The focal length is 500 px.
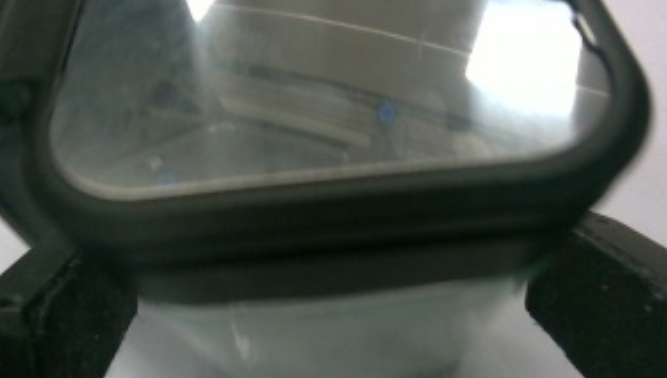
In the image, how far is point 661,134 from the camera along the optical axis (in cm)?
15.7

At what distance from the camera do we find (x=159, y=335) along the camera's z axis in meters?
0.130

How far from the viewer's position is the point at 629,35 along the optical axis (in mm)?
179

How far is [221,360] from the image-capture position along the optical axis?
0.411ft
